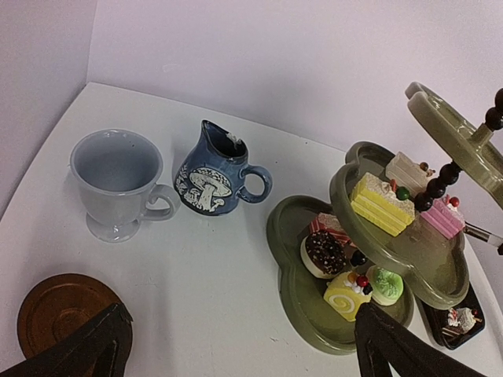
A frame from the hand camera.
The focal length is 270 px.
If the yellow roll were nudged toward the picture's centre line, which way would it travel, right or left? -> Left
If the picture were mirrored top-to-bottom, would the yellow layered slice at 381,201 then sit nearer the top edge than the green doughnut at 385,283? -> No
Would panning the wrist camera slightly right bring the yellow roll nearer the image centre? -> Yes
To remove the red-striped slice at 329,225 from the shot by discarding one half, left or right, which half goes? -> Right
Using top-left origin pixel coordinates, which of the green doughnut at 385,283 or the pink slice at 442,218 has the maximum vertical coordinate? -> The green doughnut
